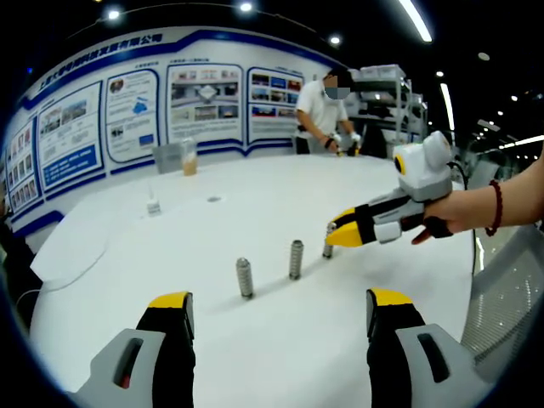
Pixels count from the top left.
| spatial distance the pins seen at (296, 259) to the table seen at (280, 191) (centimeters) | 35.4 |
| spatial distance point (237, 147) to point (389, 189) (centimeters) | 199.6 |
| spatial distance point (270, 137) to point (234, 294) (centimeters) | 248.1 |
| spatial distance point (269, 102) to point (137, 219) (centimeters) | 234.9 |
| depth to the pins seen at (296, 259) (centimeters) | 21.3 |
